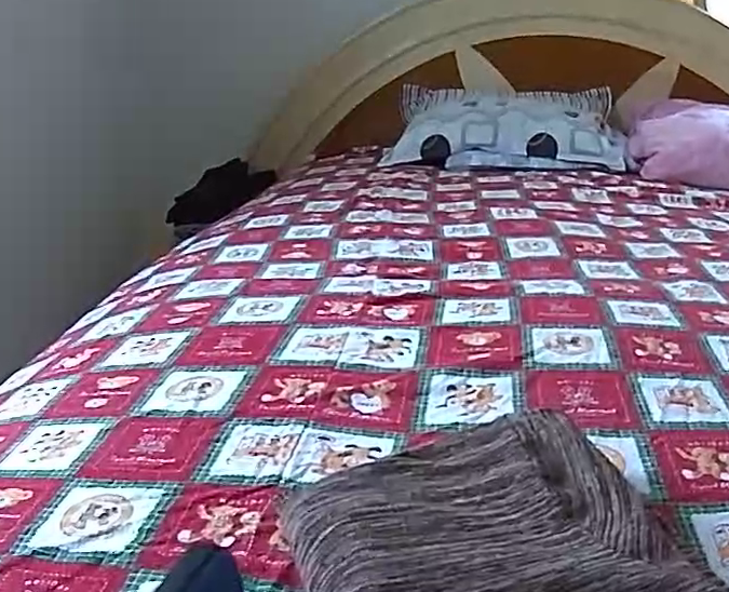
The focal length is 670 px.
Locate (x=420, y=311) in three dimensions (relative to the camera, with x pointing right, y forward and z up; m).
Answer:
(0.063, 0.740, -0.018)

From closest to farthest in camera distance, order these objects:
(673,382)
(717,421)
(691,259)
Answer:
(717,421) < (673,382) < (691,259)

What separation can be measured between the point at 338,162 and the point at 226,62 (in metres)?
0.572

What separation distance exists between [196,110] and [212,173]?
0.801 feet

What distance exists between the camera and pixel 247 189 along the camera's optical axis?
1959 millimetres

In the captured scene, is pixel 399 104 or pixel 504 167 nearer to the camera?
pixel 504 167

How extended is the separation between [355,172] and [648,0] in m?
1.015

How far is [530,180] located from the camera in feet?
4.800

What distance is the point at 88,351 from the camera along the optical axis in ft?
2.328

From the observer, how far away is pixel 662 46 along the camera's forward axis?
5.689ft

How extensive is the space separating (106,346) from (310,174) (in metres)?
1.071

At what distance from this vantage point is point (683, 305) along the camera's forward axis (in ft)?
2.387

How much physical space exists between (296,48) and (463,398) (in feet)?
5.555

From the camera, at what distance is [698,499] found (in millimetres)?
389

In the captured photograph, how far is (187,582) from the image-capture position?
9.6cm

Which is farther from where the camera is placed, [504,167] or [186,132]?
[186,132]

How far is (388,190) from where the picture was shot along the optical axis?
138.0 cm

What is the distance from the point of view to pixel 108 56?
191.1 cm

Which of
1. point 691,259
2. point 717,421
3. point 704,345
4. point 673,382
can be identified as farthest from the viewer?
point 691,259

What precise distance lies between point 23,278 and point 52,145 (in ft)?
1.234

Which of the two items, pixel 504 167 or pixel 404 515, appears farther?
pixel 504 167

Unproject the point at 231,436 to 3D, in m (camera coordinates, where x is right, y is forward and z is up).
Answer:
(-0.110, 0.518, -0.110)

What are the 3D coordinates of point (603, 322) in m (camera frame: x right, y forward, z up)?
(0.258, 0.683, -0.027)
